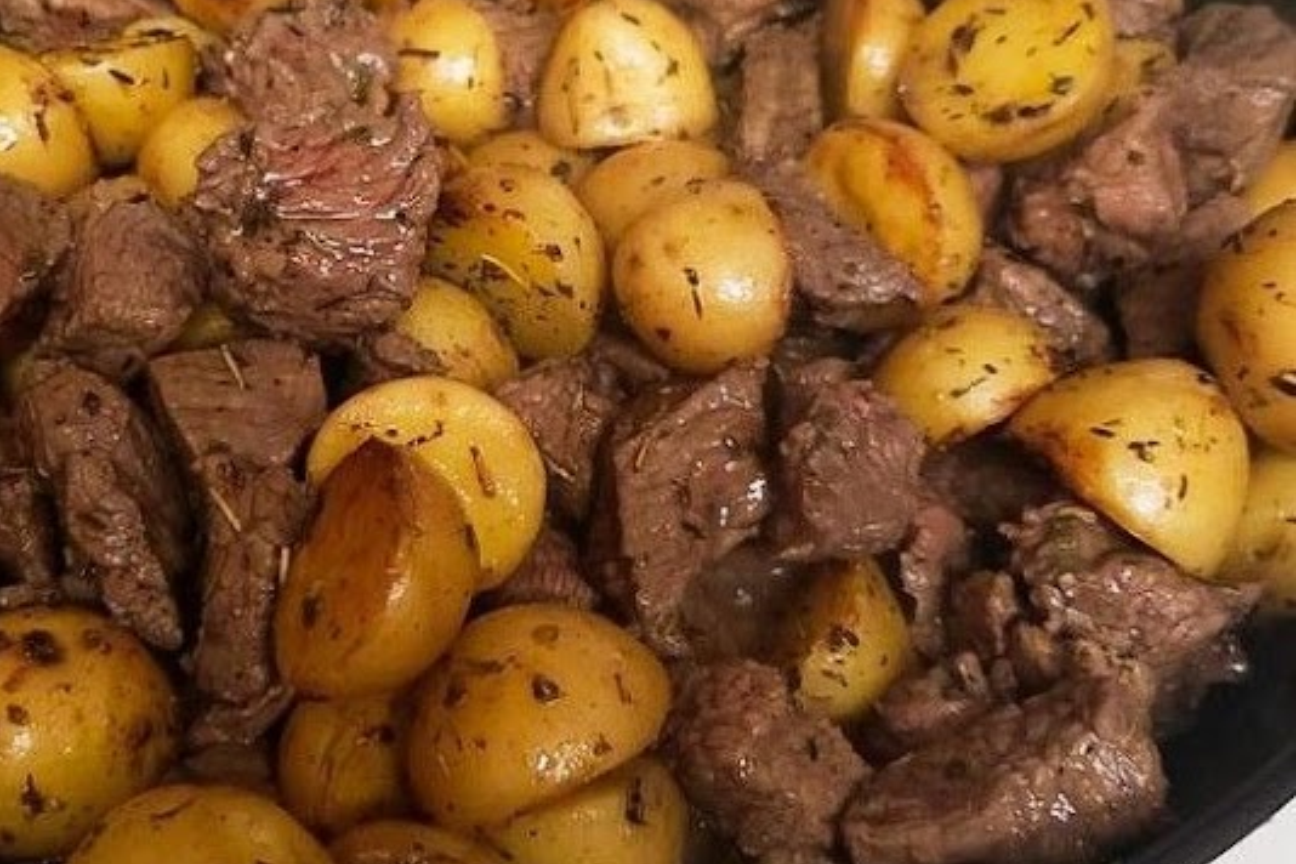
the seared meat piece at (1008, 799) camera range: 36 cm.
est. distance the seared meat piece at (1008, 799) to the surface at (887, 166): 12 cm.
estimated 3D distance, the surface at (275, 224) to the browned potato at (530, 712): 10 cm.
distance between the surface at (455, 15) and the surface at (860, 685): 15 cm.
the surface at (275, 224) depth from viewpoint: 42 cm.
which nearer the browned potato at (530, 712) vs the surface at (455, 15): The browned potato at (530, 712).
the surface at (887, 166) depth: 43 cm.
